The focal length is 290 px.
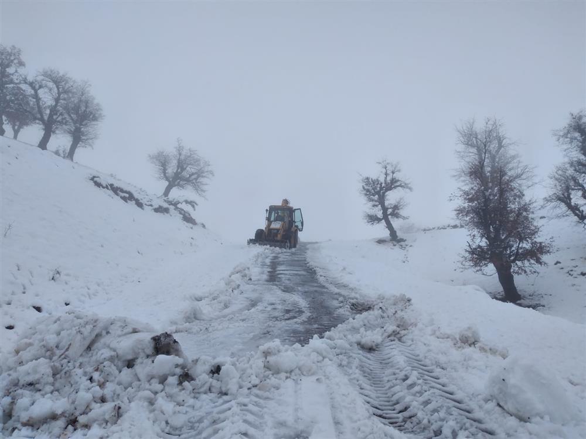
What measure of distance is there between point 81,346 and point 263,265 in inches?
362

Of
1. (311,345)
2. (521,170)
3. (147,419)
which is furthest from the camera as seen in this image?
(521,170)

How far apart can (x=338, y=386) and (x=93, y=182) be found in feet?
75.5

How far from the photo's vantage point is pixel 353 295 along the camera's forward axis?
8242mm

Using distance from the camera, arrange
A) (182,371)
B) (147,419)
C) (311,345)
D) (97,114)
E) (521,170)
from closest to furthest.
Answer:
(147,419), (182,371), (311,345), (521,170), (97,114)

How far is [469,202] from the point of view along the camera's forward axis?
12.7 metres

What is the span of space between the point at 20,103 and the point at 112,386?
1338 inches

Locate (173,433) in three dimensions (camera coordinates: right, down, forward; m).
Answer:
(-1.11, 1.98, 2.69)

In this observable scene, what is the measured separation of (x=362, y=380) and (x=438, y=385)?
877mm

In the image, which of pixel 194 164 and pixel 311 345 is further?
pixel 194 164

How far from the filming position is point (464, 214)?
42.3 feet

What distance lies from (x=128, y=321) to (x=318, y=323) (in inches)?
131

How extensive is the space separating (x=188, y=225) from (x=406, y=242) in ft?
67.3

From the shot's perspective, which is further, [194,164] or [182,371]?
[194,164]

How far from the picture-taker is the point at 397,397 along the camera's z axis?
3.29 m

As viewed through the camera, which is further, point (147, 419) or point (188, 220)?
point (188, 220)

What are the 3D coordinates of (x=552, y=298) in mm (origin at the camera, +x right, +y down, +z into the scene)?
(10588, 3218, 11891)

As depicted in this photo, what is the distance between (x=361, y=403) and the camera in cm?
309

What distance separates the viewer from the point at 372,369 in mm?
3969

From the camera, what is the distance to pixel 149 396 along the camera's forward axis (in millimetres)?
2977

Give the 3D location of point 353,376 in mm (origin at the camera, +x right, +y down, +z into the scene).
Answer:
(777, 2009, 3732)

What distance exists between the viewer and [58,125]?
2798cm

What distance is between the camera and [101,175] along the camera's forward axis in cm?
2406
